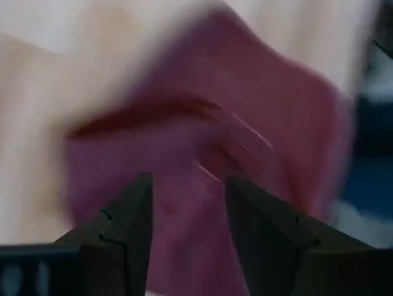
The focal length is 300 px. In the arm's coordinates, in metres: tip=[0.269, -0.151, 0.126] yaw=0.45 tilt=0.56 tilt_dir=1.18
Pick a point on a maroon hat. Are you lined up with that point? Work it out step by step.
Maroon hat: pixel (238, 168)
Where the gripper would land: (117, 164)
Gap right in the image ≈ 0.099 m
Gap up in the image ≈ -0.007 m
Image right, in the arm's axes = (cos(yaw), sin(yaw)) = (cos(0.45), sin(0.45)) = (0.900, 0.435)
Image up, in the arm's axes = (-sin(yaw), cos(yaw)) = (-0.435, 0.900)
Move = gap right × image right + gap up × image up = 0.099 × (0.900, 0.435) + (-0.007) × (-0.435, 0.900) = (0.092, 0.037) m
Goal = tip + move = (0.269, -0.151) + (0.092, 0.037) = (0.361, -0.114) m
Distance to move = √(0.092² + 0.037²) = 0.099 m
Lined up (within 0.02 m)? 0.099 ≥ 0.02, so no
